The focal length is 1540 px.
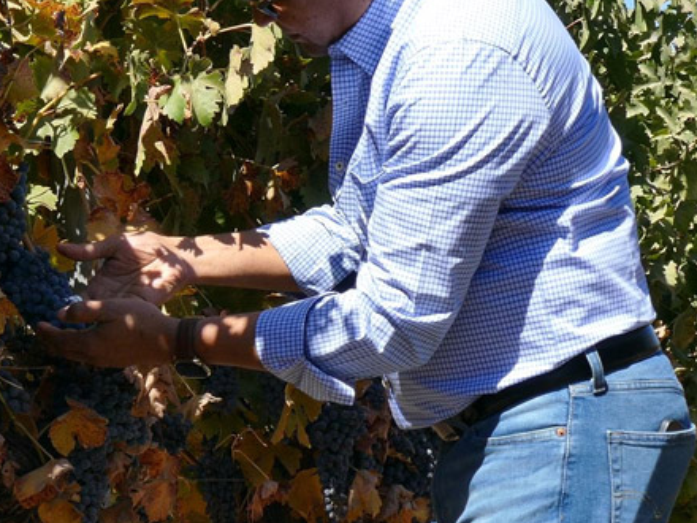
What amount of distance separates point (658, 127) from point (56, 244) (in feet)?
15.8

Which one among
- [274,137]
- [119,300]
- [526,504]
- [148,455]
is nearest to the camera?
[526,504]

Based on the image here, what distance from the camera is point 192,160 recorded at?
4.04m

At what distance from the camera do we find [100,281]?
3.13m

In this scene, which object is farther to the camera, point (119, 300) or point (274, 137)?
point (274, 137)

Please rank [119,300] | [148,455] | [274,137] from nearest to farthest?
1. [119,300]
2. [148,455]
3. [274,137]

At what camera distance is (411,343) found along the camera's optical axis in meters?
2.40

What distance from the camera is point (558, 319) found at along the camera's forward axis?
2.45 metres

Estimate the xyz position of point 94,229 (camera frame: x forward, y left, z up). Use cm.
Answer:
(350, 58, 7)

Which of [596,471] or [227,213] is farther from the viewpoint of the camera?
[227,213]

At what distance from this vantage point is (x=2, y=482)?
3155 mm

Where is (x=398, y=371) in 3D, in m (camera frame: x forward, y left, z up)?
(2.53, -0.08, -0.18)

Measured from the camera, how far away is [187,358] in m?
2.74

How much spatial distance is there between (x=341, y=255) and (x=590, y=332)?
64cm

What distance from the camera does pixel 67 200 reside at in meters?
3.69

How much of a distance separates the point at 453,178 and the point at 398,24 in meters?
0.31

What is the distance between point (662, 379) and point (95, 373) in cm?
120

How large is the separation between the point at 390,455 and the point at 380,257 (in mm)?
2452

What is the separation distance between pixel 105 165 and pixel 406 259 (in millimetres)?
1490

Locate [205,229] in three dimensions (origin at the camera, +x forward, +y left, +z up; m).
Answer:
(4.38, 0.41, 0.09)

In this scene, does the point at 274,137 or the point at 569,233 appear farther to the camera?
the point at 274,137

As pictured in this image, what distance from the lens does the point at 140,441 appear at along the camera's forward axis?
3372mm

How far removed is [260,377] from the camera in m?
4.29
